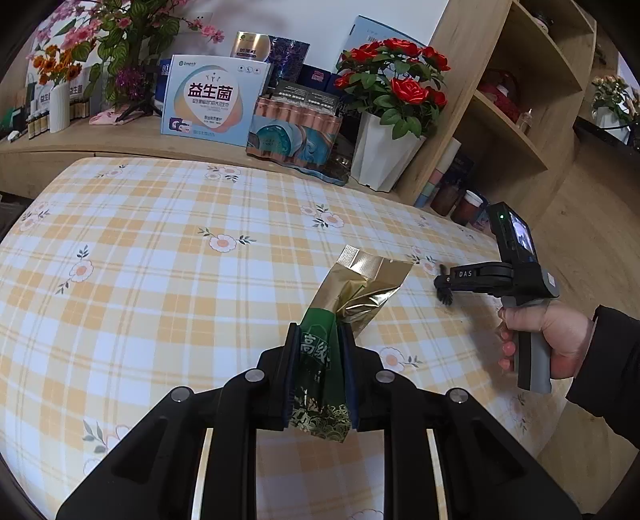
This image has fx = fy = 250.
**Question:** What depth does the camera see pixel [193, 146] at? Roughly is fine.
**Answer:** around 50 centimetres

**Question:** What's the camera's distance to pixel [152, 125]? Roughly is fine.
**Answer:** around 55 centimetres

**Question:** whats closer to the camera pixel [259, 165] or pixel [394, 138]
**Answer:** pixel [394, 138]

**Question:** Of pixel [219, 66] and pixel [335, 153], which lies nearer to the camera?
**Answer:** pixel [219, 66]

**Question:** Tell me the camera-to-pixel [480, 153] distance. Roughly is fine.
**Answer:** around 79 centimetres

